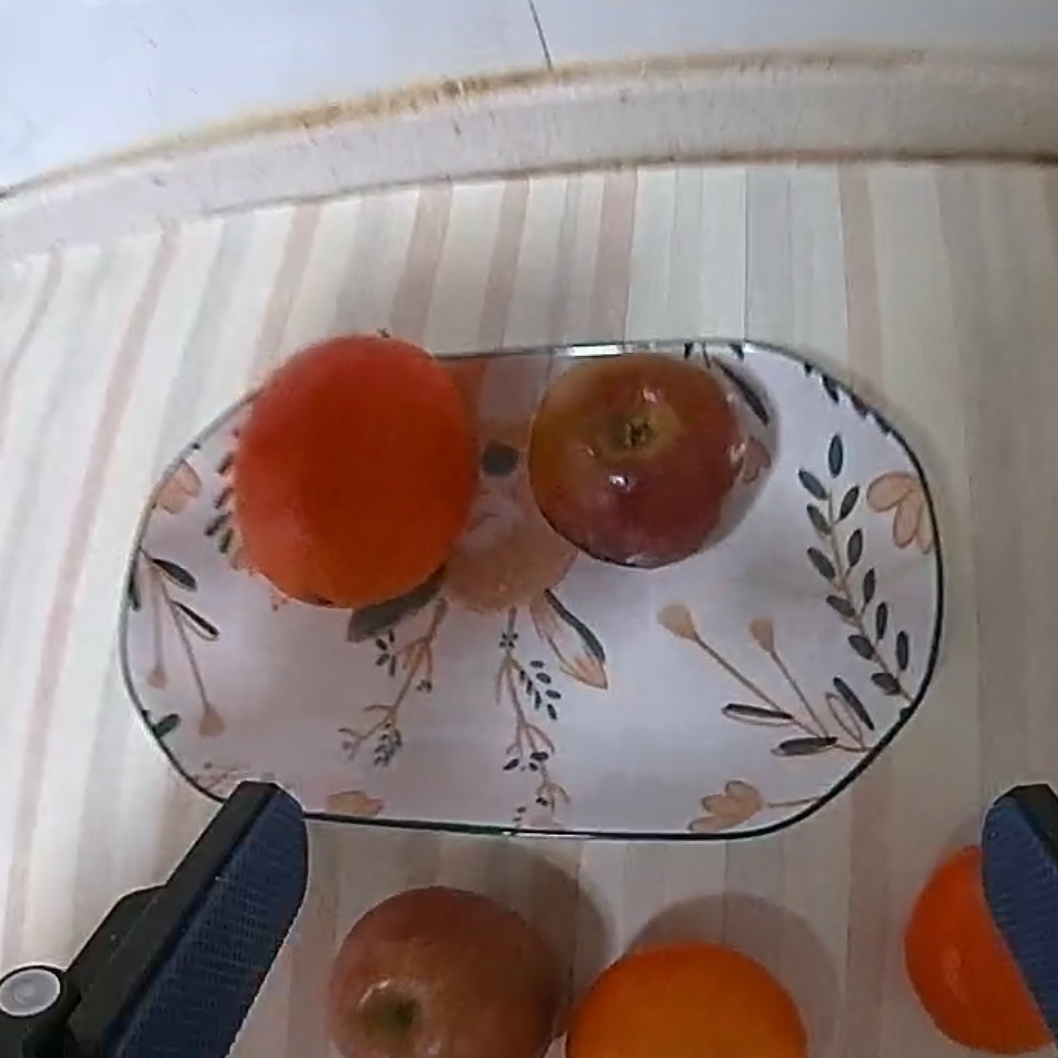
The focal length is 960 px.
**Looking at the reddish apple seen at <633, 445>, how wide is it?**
about 0.06 m

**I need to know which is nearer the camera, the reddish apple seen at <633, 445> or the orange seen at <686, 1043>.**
the orange

